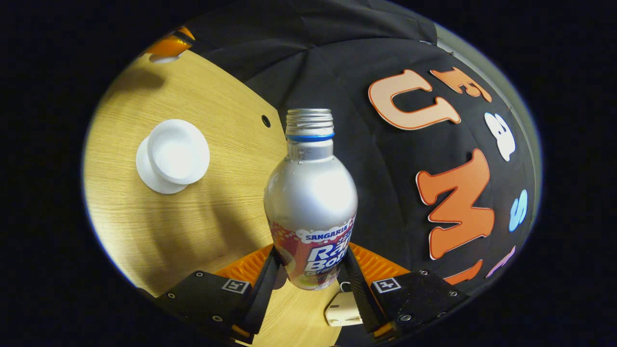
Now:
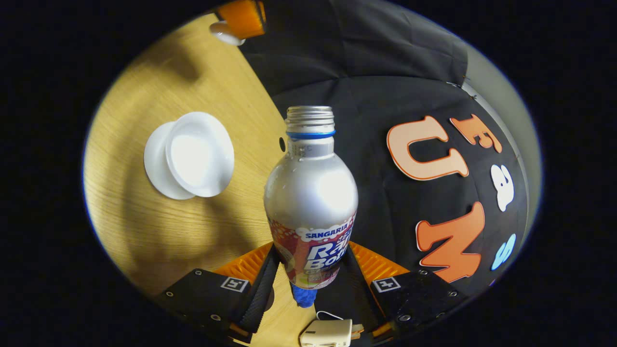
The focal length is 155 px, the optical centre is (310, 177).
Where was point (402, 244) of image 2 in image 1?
[405, 198]
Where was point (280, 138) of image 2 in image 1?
[263, 115]
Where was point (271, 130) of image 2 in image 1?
[251, 111]
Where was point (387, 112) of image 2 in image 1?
[364, 71]
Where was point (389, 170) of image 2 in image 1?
[377, 124]
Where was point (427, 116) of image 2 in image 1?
[406, 70]
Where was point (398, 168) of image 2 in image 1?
[385, 120]
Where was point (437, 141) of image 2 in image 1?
[421, 91]
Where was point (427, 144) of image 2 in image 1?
[411, 95]
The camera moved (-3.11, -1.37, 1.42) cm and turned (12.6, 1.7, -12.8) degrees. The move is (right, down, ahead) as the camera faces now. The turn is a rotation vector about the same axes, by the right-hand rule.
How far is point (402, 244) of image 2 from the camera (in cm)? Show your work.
Match in image 1: (405, 198)
Lens distortion: too large to triangulate
Depth ≈ 35.4 cm
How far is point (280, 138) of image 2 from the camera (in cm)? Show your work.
Match in image 1: (263, 115)
Lens distortion: too large to triangulate
Depth ≈ 52.4 cm
